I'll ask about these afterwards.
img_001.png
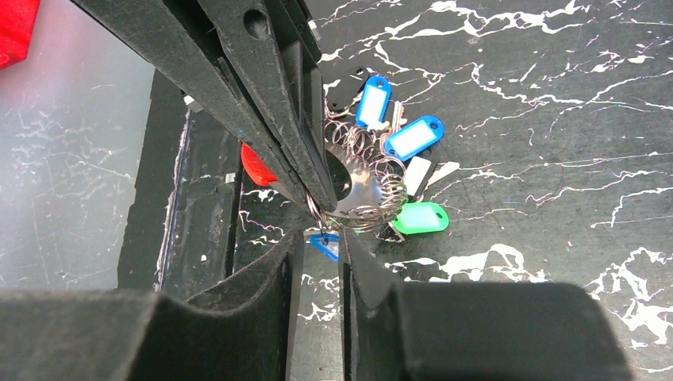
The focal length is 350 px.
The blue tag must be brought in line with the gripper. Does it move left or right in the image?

Left.

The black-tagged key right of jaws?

Yep.

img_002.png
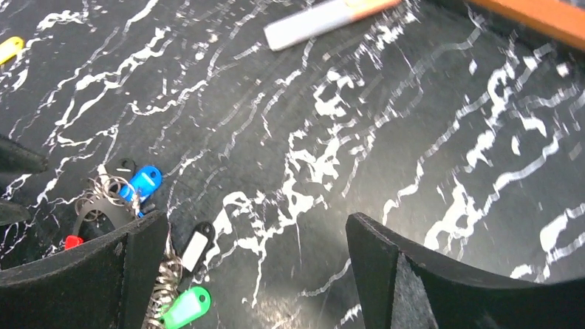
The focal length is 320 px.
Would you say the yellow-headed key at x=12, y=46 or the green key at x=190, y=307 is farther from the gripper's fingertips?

The yellow-headed key.

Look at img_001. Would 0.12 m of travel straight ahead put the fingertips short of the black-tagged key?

Yep.

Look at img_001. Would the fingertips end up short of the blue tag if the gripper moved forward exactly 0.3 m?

Nope.

